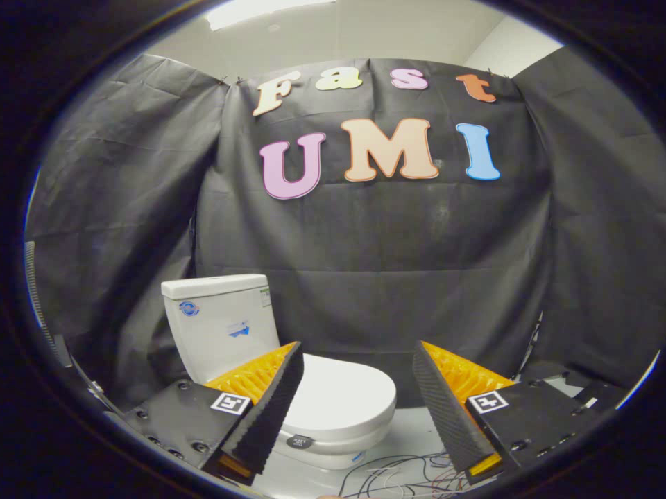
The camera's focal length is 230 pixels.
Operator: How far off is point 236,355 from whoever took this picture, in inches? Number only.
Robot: 22.8
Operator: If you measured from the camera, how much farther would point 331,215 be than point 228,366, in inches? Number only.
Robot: 11.4
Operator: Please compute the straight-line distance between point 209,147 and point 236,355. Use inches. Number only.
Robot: 41.4
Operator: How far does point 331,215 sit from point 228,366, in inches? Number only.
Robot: 27.0
